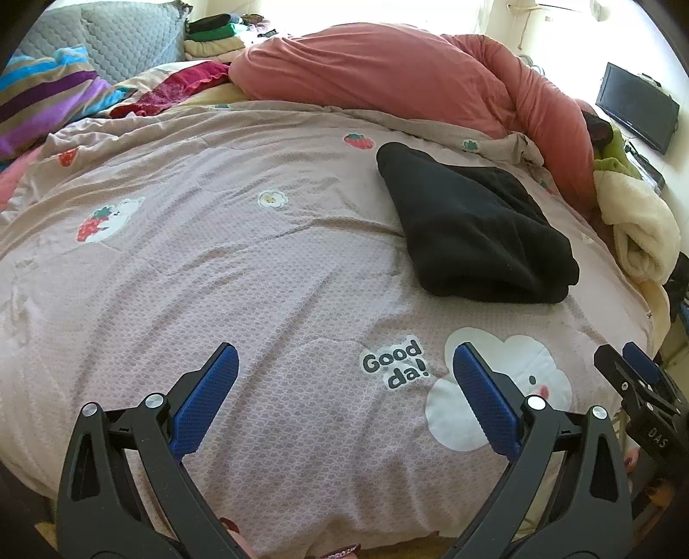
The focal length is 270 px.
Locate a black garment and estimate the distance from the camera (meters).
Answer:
[474,228], 0.198 meters

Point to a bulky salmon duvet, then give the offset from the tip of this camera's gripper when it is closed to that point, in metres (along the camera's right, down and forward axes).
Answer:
(388, 73), offset (0.095, -0.466, 0.312)

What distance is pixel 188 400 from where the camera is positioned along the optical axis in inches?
2.66

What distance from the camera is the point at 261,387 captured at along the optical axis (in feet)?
0.45

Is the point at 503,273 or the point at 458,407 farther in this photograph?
the point at 503,273

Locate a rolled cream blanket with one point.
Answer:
(637, 232)

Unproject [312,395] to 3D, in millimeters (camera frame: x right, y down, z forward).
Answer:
(-18, 69, 139)

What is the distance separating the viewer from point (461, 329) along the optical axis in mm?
193

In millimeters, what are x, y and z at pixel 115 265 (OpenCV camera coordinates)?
(-198, -8, 166)

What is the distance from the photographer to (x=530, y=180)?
511 millimetres

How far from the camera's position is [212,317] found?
0.16 m

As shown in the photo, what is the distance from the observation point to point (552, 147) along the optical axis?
45.0 cm

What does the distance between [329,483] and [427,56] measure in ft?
2.26

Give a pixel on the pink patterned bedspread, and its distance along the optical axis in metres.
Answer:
[215,267], 0.194 metres

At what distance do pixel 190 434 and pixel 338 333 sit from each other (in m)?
0.12

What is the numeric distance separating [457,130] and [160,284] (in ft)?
1.96

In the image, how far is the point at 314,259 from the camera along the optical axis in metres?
0.22

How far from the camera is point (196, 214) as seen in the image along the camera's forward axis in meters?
0.23

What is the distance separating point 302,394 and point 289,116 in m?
0.48

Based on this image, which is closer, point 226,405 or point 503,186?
point 226,405

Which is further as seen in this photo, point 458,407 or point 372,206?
point 372,206
